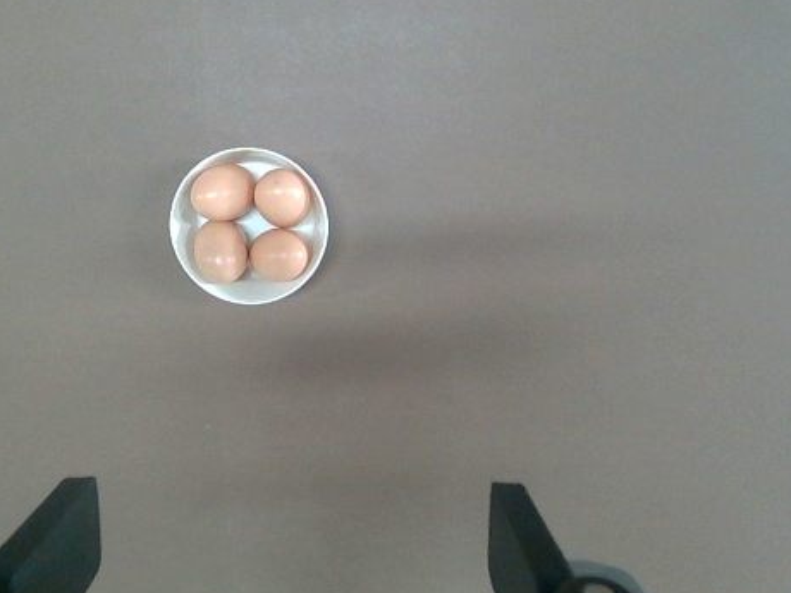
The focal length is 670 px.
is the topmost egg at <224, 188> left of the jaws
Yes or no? Yes
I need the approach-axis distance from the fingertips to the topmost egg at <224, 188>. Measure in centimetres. 34.0 centimetres
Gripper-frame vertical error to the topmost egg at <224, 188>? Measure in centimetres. 7.1 centimetres up
